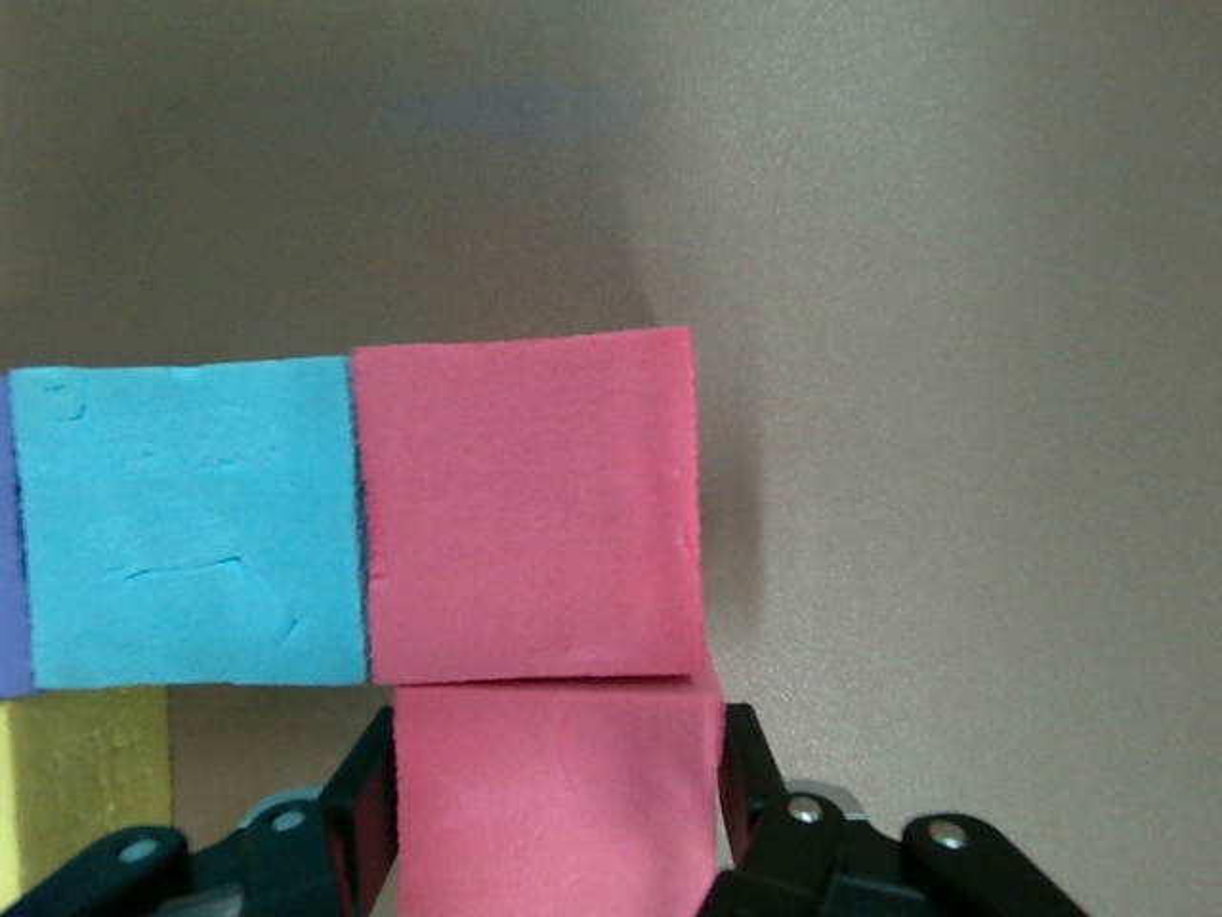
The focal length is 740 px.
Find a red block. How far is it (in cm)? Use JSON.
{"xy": [554, 801], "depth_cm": 13.3}
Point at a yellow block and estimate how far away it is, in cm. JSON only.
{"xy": [77, 784], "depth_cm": 15.4}
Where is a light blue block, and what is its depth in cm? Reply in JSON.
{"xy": [193, 516], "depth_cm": 12.8}
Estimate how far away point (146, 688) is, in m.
0.182
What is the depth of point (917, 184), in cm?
18.3
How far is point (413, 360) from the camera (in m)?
0.128
